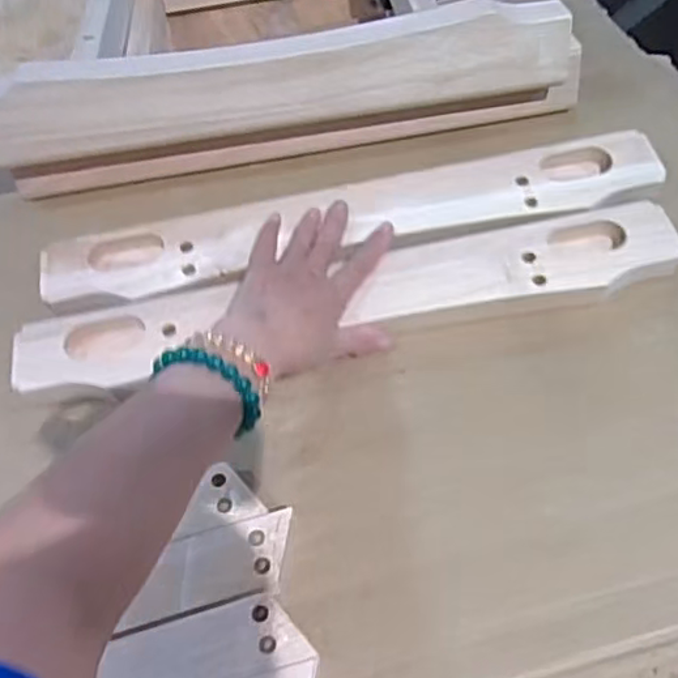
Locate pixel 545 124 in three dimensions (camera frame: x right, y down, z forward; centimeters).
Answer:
(17.8, -18.5, 64.4)

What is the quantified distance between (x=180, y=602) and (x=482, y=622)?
0.588 ft

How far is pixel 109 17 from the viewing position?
0.657 meters

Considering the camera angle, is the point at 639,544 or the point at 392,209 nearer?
the point at 639,544

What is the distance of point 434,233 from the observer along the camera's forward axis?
57.1 centimetres

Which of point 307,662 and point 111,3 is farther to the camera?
point 111,3

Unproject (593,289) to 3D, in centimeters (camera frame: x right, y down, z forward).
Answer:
(18.2, -3.6, 53.6)

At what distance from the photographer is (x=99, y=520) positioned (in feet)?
0.988

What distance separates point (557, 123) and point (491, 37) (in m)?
0.109

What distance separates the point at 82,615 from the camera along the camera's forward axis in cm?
28.4

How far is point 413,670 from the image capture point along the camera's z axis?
44.5 cm

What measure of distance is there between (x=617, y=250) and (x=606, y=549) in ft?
0.701

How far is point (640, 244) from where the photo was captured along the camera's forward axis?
1.792ft

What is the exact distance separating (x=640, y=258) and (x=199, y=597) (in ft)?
1.232

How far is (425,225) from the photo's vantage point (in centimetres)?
57.6

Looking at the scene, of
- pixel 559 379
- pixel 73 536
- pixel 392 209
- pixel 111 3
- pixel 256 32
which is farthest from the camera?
pixel 256 32

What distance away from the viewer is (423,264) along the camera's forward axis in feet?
1.818

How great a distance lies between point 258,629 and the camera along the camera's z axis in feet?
1.439

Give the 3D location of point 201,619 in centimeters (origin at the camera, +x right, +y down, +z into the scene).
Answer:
(-7.9, 16.1, 44.1)

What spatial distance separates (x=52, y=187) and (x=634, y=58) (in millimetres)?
540

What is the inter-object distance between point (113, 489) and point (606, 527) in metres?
0.314

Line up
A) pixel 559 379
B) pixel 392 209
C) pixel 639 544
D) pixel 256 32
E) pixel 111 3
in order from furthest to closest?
pixel 256 32 > pixel 111 3 > pixel 392 209 > pixel 559 379 > pixel 639 544
